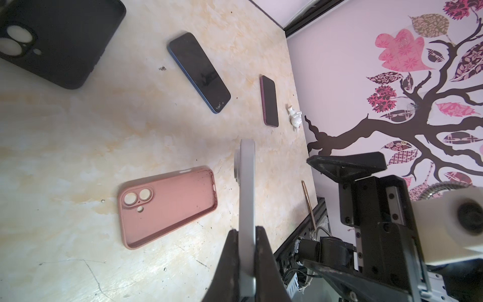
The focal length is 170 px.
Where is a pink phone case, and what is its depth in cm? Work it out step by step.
Pixel: (182, 199)
Edges: (120, 217), (216, 197)
Apparent size = √((216 - 120)² + (217 - 197)²) = 98 px
Real size ≈ 15.1 cm
Distance = focal length × real size / apparent size = 170 × 15.1 / 98 = 26.2 cm
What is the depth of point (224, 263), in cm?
6.8
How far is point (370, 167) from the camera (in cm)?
18.1
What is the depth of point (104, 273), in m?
0.195
